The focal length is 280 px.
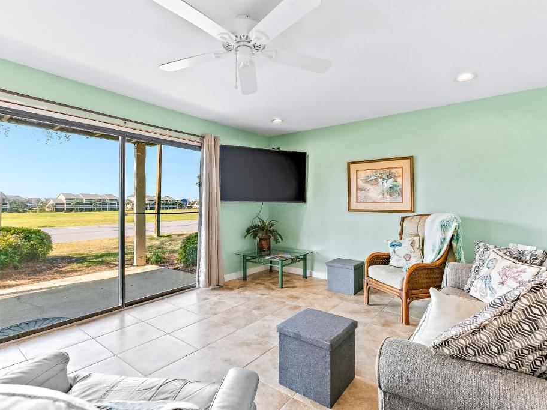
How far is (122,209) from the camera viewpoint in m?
3.20

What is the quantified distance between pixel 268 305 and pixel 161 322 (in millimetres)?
1223

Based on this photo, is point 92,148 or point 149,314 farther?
point 92,148

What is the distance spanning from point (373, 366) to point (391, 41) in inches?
98.6

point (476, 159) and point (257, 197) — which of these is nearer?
point (476, 159)

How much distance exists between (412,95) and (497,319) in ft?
9.51

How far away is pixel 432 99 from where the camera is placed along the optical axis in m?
3.38

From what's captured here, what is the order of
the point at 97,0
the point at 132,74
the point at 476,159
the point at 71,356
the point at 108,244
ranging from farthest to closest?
the point at 108,244 → the point at 476,159 → the point at 132,74 → the point at 71,356 → the point at 97,0

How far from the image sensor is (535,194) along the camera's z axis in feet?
10.1

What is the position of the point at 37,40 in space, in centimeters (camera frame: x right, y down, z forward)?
(-180, -126, 208)

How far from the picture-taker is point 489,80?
2839 millimetres

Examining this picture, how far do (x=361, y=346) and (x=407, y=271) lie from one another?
96 cm

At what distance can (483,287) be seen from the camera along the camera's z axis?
218 cm

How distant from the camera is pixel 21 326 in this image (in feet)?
8.91

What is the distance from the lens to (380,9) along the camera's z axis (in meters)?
1.78

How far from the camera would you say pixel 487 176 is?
3.33 meters

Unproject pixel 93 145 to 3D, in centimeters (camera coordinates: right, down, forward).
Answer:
(-258, -85, 392)

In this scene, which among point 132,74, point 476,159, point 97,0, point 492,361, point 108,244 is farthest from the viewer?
point 108,244

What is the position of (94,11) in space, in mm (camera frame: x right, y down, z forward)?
(-1163, -1255, 1774)

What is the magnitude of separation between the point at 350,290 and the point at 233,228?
6.81 ft

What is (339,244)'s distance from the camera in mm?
4461

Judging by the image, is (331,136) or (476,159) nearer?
(476,159)

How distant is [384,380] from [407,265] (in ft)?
8.03
